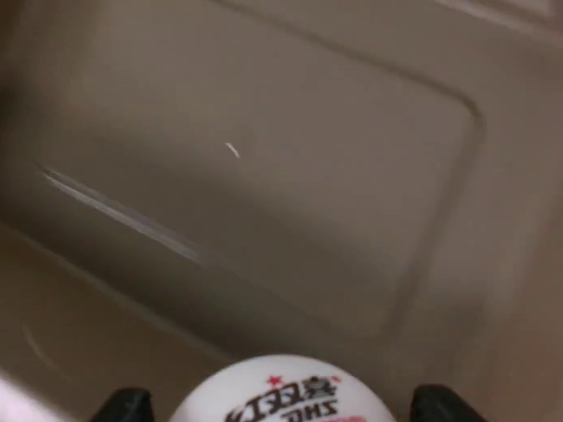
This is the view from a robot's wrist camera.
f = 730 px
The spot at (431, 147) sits 0.29 m from the camera.
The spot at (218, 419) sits 0.10 m from the camera.
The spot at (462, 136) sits 0.29 m from the camera.
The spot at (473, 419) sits 0.10 m from the camera.
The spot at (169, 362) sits 0.27 m from the camera.
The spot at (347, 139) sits 0.30 m from the camera.
